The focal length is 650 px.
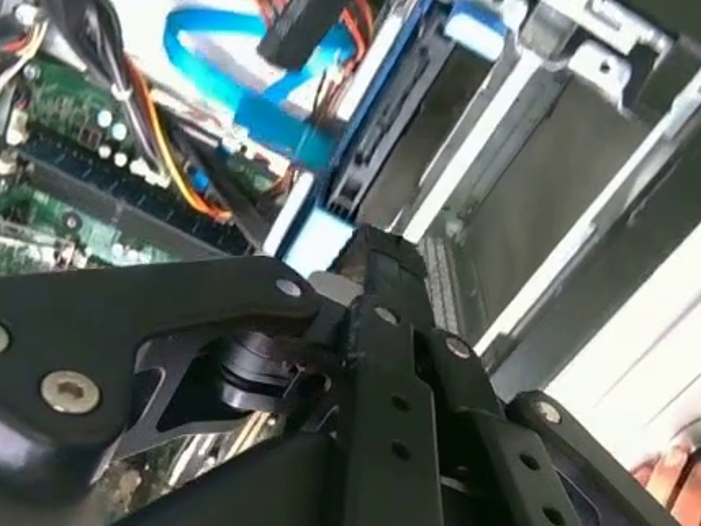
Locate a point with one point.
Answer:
(348, 251)

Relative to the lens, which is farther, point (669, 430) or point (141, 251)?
point (669, 430)

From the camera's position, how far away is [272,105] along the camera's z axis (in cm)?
16.1

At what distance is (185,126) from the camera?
304 mm

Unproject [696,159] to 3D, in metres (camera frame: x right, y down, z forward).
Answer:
(0.094, -0.028, 0.179)

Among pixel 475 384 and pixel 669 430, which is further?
pixel 669 430

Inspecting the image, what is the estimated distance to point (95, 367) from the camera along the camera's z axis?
0.077 metres

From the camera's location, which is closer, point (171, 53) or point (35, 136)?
point (171, 53)

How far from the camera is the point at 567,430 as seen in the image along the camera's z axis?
0.118 meters

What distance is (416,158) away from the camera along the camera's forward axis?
205mm

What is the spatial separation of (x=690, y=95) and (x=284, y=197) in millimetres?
176

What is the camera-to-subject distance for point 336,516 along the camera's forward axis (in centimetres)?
7.2

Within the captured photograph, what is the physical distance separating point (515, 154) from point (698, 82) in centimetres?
17.5

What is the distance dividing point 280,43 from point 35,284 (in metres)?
0.094

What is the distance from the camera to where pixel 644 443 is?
45.0cm

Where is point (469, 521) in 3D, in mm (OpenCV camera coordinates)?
(17, 36, 89)

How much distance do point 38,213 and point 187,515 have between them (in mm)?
349

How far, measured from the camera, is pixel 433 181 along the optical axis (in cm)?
20.8
